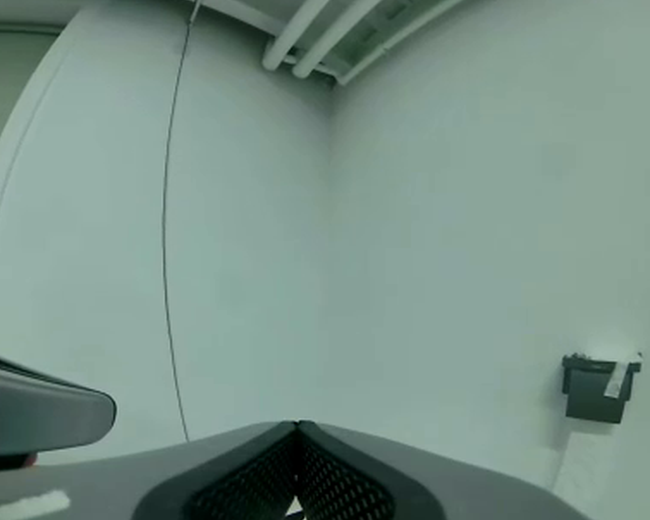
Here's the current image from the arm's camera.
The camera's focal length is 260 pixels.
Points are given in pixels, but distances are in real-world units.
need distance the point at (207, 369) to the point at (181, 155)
33.4 in
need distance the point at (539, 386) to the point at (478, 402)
6.6 in
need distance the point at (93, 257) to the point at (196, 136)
24.5 in
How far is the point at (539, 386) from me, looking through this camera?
19.3 in
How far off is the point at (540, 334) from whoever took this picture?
20.6 in
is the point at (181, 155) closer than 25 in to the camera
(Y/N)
N
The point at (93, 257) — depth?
27.4 in
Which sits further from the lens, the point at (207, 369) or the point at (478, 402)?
The point at (207, 369)
